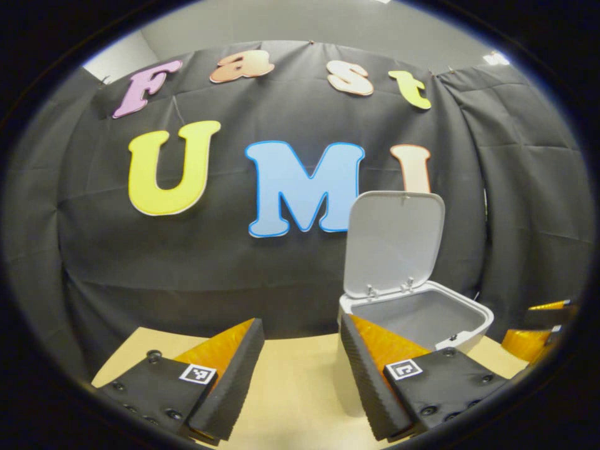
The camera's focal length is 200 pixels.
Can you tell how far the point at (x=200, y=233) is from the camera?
In this image, the depth of the point at (x=200, y=233) is roughly 58.6 cm.
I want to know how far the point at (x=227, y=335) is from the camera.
The depth of the point at (x=227, y=335) is 10.8 cm.
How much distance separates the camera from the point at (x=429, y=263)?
In camera coordinates, the point at (x=429, y=263) has a depth of 34.3 cm.
